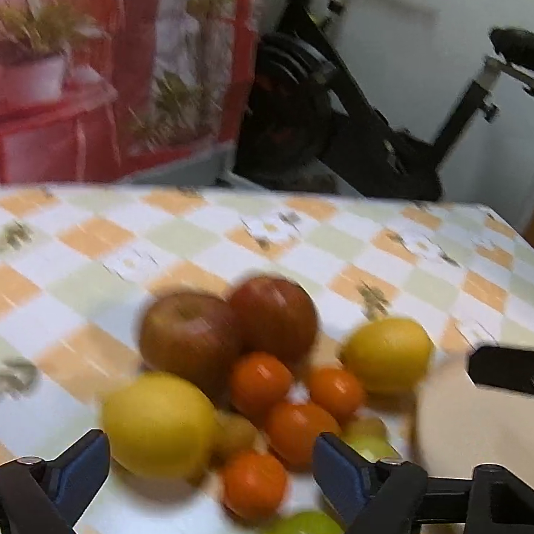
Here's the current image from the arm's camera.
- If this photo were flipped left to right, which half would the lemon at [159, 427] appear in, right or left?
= right
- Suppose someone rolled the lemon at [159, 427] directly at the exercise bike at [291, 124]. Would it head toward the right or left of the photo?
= right
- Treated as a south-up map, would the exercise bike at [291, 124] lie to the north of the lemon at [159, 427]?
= no
